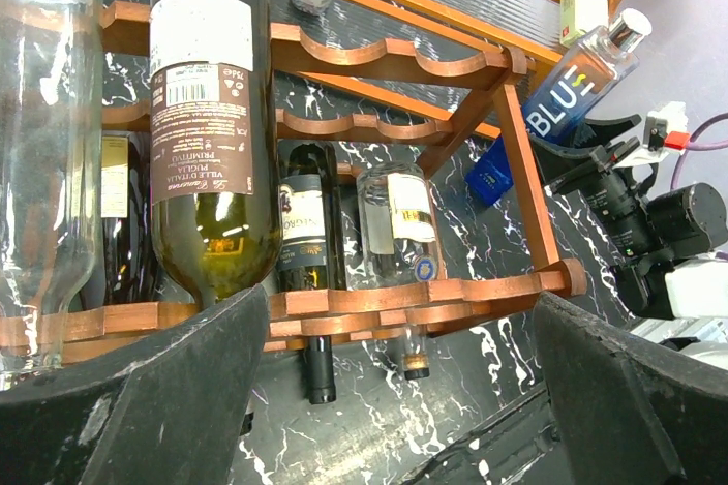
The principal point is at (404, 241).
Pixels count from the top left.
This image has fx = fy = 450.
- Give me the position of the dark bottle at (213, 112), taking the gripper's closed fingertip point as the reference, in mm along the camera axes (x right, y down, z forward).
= -104, -90, 99
